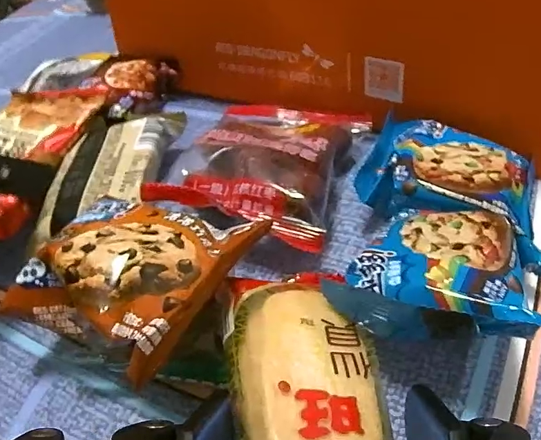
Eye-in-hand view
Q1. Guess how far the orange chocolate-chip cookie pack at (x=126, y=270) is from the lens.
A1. It's roughly 151 mm from the lens.

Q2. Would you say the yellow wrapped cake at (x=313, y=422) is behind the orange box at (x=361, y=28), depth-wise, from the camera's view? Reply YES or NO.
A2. NO

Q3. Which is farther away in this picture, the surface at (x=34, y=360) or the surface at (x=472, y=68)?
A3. It's the surface at (x=472, y=68).

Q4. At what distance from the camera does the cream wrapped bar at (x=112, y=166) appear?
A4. About 241 mm from the camera.

